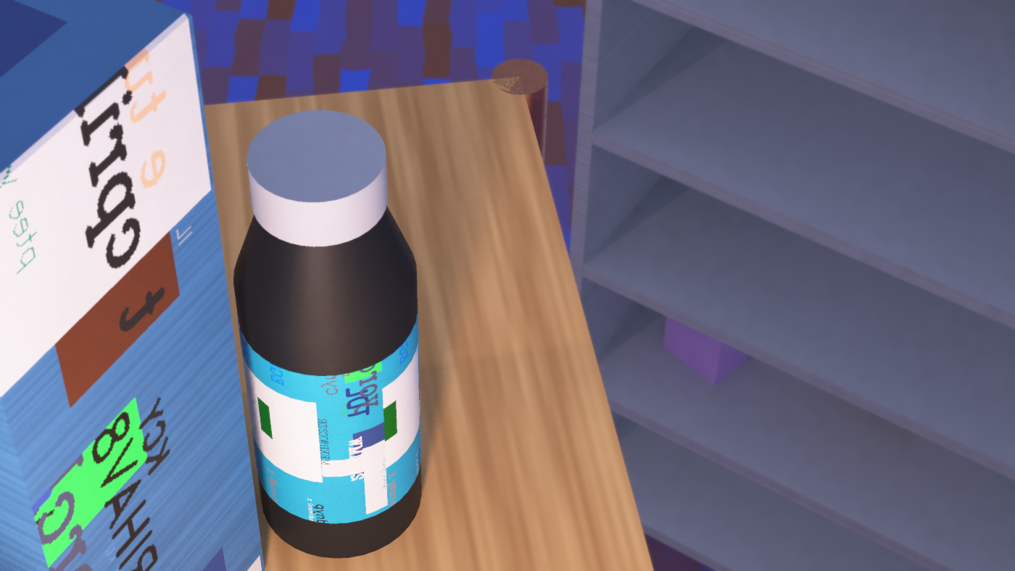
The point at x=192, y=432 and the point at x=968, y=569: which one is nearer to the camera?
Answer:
the point at x=192, y=432
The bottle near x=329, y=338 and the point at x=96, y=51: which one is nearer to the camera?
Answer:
the point at x=96, y=51
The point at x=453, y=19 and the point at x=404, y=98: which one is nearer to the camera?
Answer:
the point at x=404, y=98
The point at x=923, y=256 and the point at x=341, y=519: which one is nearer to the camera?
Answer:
the point at x=341, y=519
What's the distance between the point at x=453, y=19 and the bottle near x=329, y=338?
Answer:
Best guess: 221.3 cm.
